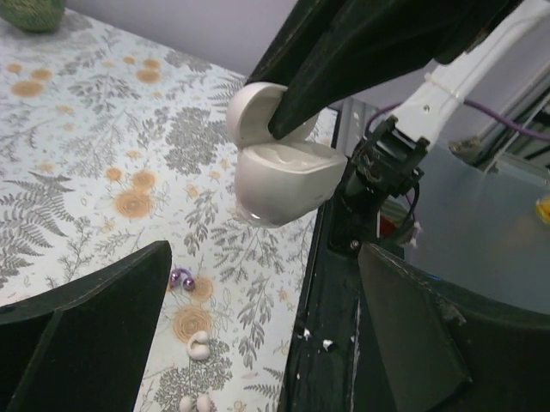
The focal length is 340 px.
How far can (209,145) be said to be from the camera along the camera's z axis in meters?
0.525

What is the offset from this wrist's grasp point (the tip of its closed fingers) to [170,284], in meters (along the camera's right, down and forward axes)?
(-0.107, 0.066, 0.226)

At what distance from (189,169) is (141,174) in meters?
0.066

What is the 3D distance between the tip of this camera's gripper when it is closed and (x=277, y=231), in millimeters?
310

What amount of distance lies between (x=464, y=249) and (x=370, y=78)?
496 mm

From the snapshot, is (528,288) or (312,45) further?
(528,288)

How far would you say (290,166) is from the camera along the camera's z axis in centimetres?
11.1

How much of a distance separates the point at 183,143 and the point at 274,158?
42.7 cm

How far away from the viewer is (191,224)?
0.430 meters

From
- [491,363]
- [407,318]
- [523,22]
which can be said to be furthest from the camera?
[523,22]

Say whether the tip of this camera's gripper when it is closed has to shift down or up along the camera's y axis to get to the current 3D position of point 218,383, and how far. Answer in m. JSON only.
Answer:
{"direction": "down", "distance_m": 0.153}

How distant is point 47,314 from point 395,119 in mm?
409

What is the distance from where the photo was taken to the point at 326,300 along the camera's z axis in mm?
416

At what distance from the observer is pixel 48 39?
581 millimetres

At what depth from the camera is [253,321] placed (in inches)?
14.78

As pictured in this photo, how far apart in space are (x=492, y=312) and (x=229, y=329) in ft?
1.061

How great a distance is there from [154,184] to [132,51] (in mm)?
323

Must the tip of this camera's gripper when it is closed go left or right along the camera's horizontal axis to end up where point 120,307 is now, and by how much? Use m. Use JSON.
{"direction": "left", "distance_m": 0.042}

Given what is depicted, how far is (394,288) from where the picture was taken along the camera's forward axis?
108mm

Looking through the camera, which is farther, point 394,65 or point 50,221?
point 50,221

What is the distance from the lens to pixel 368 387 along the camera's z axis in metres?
0.363

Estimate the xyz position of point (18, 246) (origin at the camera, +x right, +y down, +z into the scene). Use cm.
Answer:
(-26.8, 4.0, 35.8)

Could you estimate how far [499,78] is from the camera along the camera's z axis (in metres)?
0.604

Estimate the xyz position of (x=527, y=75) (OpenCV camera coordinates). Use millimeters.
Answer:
(458, -237, 589)

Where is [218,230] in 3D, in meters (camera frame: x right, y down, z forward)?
(-0.064, 0.028, 0.436)

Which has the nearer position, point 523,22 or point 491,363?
point 491,363

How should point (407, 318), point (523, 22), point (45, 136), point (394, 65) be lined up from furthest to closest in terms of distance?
point (45, 136) > point (523, 22) > point (394, 65) > point (407, 318)
